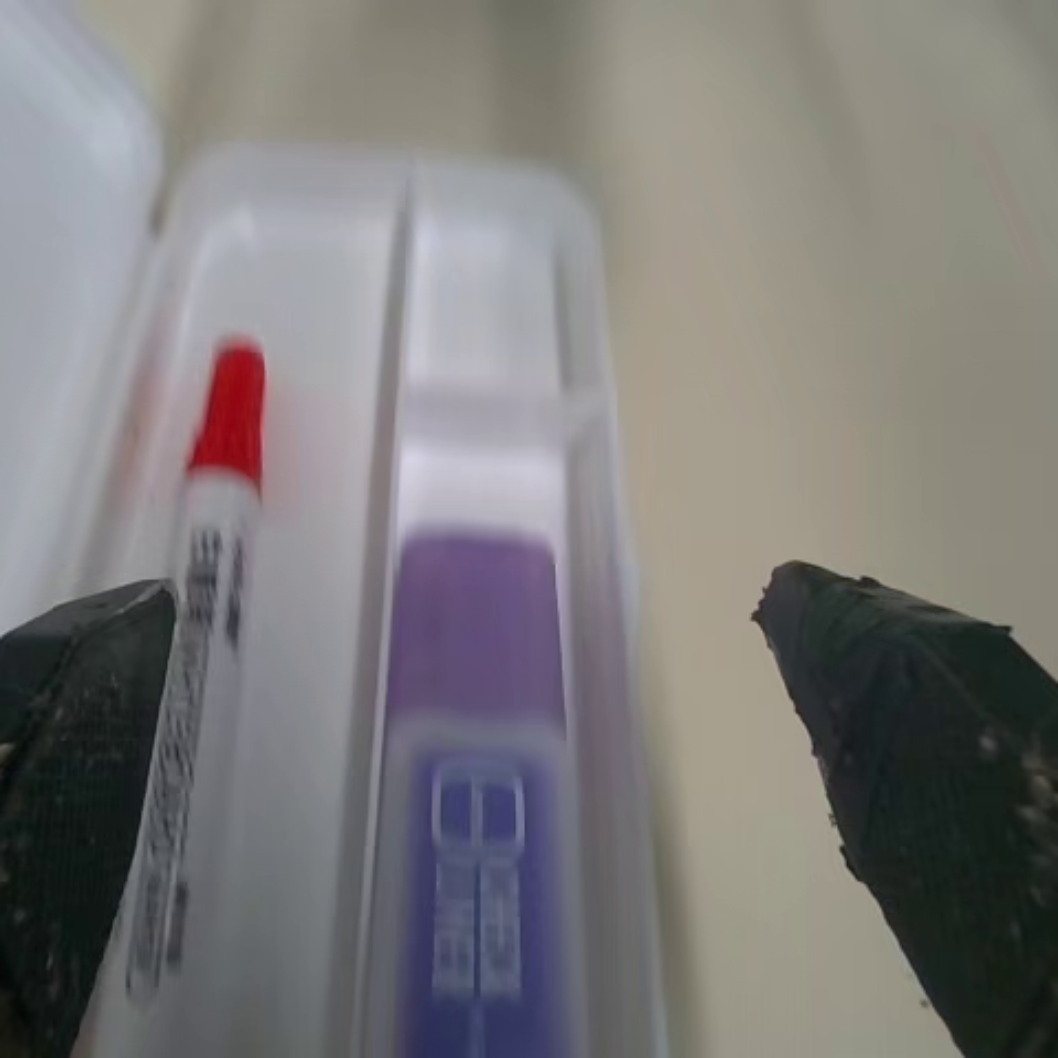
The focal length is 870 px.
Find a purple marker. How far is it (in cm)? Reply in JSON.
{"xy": [477, 902], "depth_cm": 11.4}
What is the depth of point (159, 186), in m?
0.191
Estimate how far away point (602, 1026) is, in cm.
11.9
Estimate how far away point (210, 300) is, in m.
0.175
